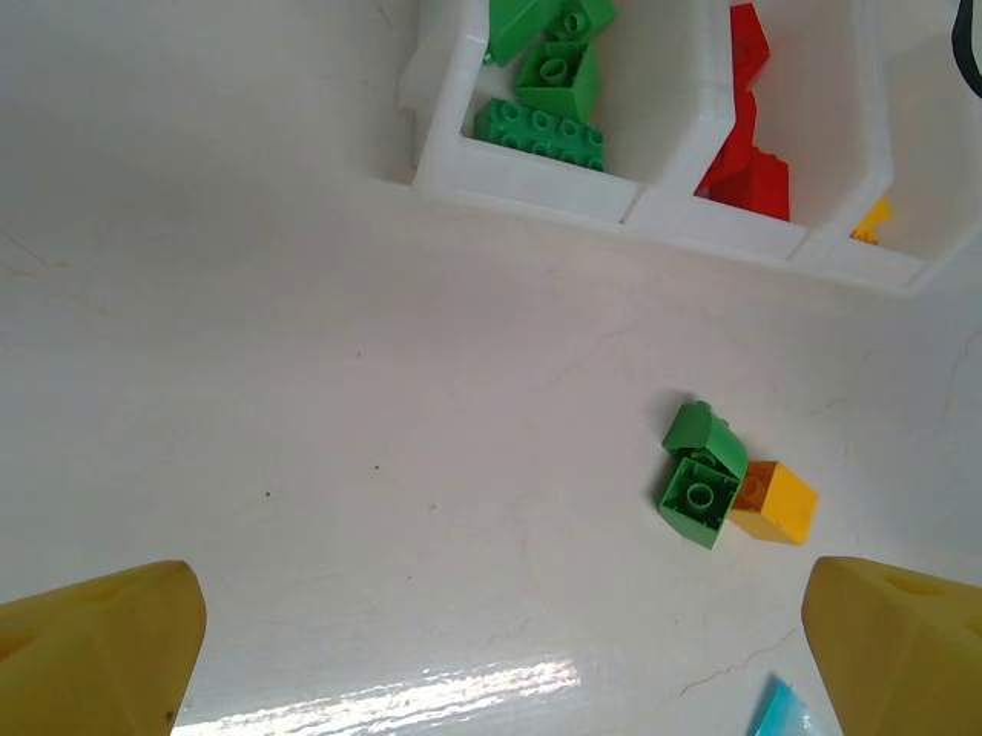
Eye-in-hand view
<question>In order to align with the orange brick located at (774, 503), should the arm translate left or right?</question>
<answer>right</answer>
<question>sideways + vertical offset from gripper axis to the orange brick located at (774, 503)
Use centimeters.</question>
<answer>right: 14.7 centimeters, then down: 13.1 centimeters</answer>
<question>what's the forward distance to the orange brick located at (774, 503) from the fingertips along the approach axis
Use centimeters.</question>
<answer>18.7 centimeters</answer>
